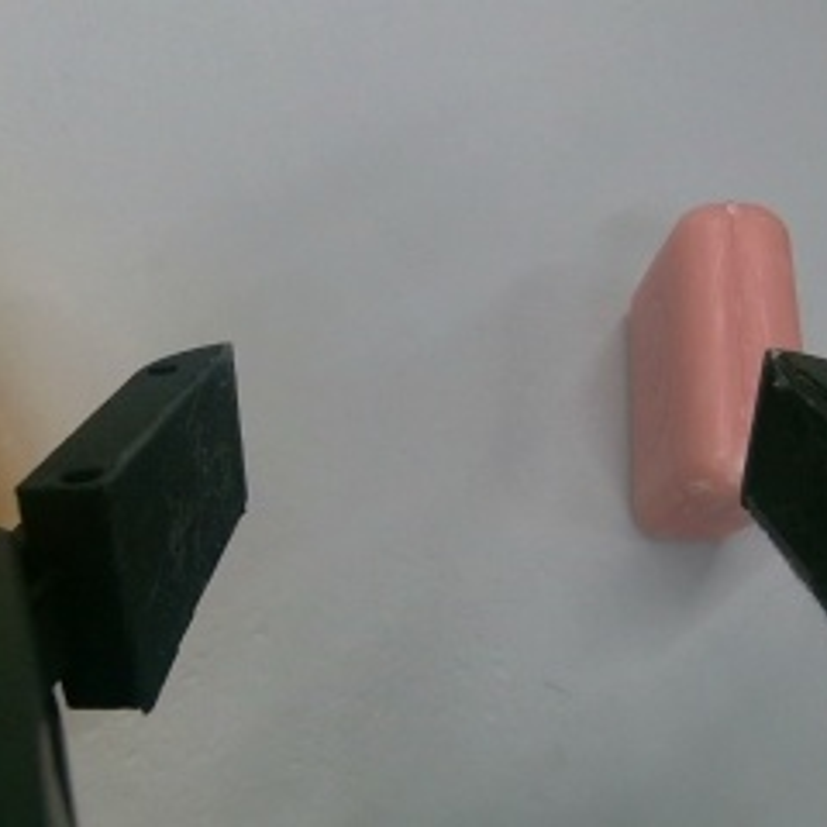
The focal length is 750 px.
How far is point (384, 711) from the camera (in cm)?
18.7
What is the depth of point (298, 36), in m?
0.27
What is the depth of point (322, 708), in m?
0.19
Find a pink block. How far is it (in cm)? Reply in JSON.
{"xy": [715, 308], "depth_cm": 17.4}
